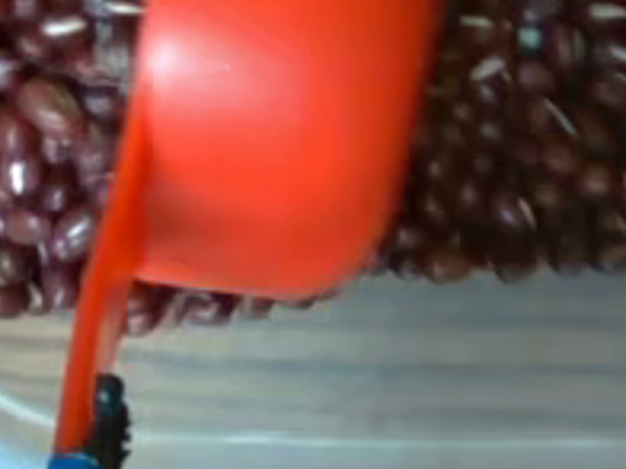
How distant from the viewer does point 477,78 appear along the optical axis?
0.150 m

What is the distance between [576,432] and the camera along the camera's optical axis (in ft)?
0.642

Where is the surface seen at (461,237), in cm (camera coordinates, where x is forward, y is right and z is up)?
(16.0, 2.1, 0.0)

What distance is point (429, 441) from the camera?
0.202 metres

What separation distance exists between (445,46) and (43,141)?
0.188ft

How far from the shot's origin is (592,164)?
15.3 cm

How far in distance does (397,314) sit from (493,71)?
59 millimetres

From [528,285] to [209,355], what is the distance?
6.1cm

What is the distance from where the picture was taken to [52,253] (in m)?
0.146

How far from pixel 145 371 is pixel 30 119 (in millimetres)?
83

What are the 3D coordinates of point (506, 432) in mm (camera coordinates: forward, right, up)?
(198, 33, -36)

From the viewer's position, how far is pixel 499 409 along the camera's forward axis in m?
0.197

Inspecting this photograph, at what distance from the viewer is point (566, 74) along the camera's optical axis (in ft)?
0.489

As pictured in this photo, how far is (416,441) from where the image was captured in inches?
7.98

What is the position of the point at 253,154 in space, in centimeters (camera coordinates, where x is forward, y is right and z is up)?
(11.8, -0.7, 0.9)

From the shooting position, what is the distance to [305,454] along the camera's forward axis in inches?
8.20

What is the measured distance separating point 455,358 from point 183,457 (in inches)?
2.35
